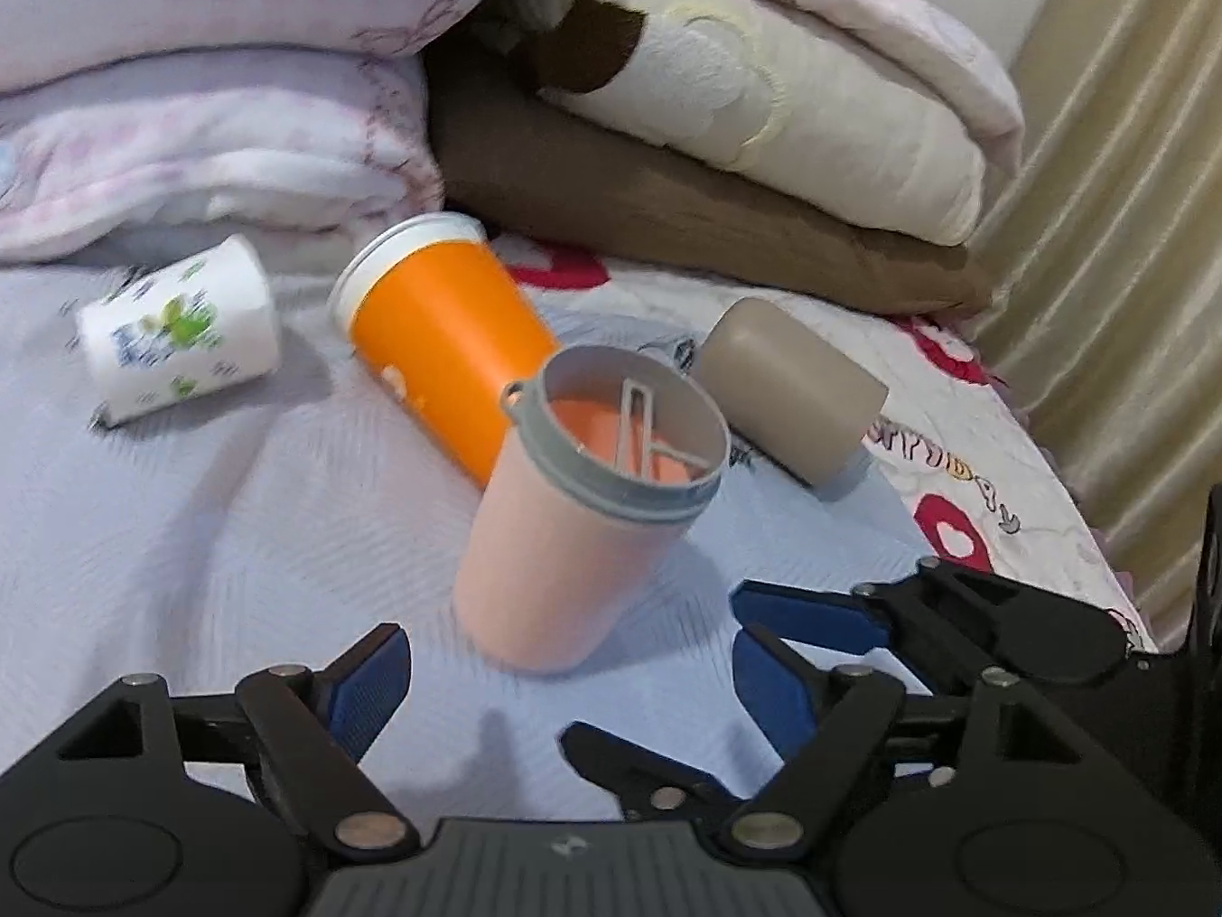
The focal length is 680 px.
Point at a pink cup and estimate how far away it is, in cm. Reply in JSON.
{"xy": [566, 545], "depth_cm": 19.4}
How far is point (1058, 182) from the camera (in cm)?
87.9
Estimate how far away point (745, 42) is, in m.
0.43
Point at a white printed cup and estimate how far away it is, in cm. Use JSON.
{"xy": [182, 341], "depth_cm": 24.2}
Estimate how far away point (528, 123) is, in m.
0.47
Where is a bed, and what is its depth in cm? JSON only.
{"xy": [60, 554], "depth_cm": 20.6}
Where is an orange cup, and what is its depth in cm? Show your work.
Location: (449, 346)
Edges: (394, 393), (519, 288)
Apparent span = √((519 - 394)² + (393 - 288)²) = 163 px
Actual span ≈ 7.5 cm
Distance from the camera = focal length × actual span / apparent span = 680 × 7.5 / 163 = 31.3 cm
